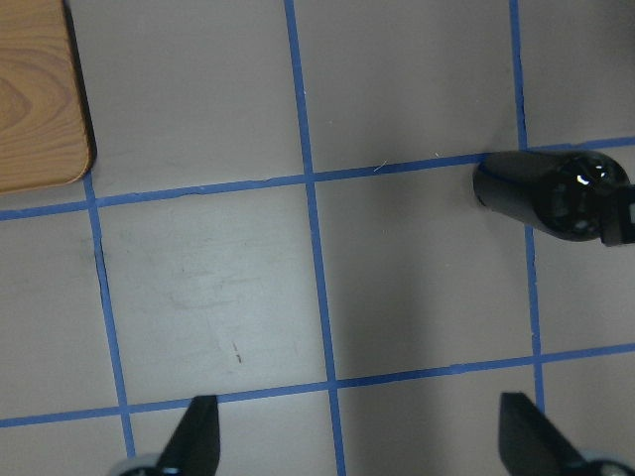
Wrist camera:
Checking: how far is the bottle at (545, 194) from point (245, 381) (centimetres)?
37
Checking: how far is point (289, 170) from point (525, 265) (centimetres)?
29
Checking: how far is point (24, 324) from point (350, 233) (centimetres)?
38
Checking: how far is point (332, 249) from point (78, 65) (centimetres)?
34
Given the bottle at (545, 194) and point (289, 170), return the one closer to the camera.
bottle at (545, 194)
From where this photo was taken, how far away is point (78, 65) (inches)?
19
